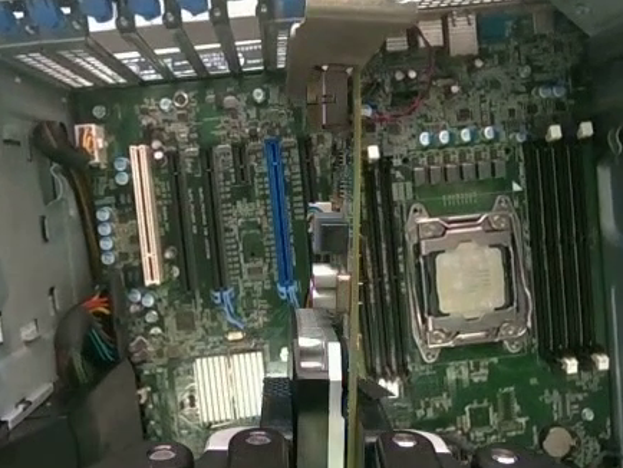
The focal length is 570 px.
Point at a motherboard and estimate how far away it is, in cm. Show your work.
Location: (224, 201)
Edges: (123, 277), (597, 236)
Size in the image = √((597 − 123)² + (277 − 236)²) = 476 px
Real size ≈ 30.6 cm
Depth = focal length × real size ÷ size in the image = 570 × 30.6 ÷ 476 = 36.6 cm
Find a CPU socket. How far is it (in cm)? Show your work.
Location: (470, 297)
Edges: (461, 215), (474, 344)
Size in the image = √((474 − 461)² + (344 − 215)²) = 130 px
Real size ≈ 8.3 cm
Depth = focal length × real size ÷ size in the image = 570 × 8.3 ÷ 130 = 36.4 cm
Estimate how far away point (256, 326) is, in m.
0.36
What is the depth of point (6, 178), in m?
0.26
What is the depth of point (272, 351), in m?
0.36
